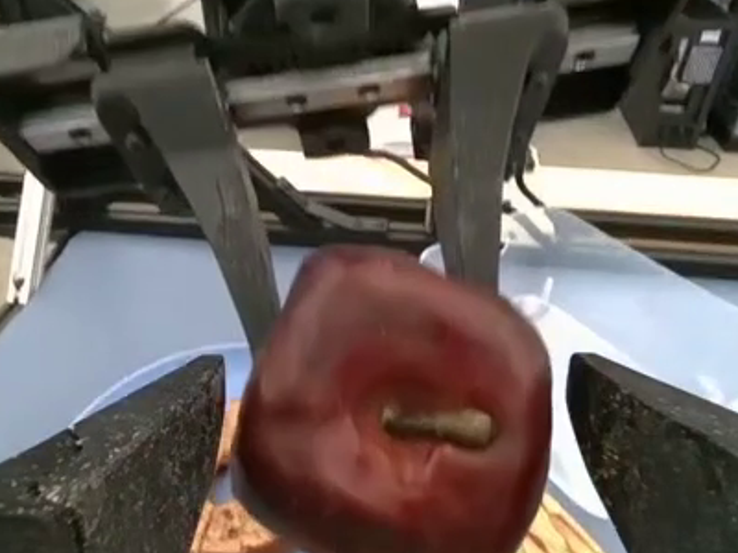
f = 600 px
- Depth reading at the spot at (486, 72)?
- about 139 mm
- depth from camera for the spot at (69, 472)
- about 61 mm
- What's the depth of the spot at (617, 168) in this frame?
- about 2394 mm
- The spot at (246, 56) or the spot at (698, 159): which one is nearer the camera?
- the spot at (246, 56)
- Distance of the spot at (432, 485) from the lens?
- about 94 mm
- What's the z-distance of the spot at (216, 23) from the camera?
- about 153 mm
